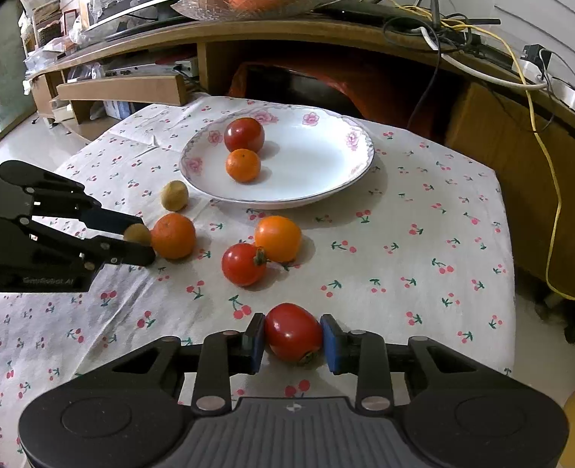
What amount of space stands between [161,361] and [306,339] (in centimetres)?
7.1

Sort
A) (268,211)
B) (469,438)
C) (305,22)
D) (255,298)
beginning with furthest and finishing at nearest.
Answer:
1. (305,22)
2. (268,211)
3. (255,298)
4. (469,438)

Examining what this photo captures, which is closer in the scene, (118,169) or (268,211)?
(268,211)

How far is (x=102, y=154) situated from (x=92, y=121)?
667 mm

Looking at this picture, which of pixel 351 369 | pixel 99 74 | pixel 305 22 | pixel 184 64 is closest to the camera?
pixel 351 369

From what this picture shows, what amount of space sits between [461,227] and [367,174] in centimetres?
10.7

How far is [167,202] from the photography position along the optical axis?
23.6 centimetres

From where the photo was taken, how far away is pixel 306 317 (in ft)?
0.428

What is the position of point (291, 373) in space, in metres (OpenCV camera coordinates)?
(0.002, 0.079, 0.146)

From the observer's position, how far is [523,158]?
26.3 centimetres

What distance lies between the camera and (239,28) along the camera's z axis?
310 millimetres

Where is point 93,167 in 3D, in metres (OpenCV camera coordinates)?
(-0.265, -0.094, 0.309)

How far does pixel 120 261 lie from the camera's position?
0.176 m

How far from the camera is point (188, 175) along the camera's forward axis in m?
0.232

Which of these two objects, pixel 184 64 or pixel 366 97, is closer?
pixel 366 97

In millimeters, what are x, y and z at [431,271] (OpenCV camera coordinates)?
(107, 27, 190)

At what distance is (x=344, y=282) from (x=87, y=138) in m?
0.891

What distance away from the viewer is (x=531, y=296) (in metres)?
0.453

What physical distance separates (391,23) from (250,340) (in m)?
0.451

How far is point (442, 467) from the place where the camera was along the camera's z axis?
30 millimetres

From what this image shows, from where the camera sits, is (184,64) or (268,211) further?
(184,64)

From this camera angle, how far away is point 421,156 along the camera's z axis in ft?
0.971

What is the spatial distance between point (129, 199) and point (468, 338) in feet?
1.071
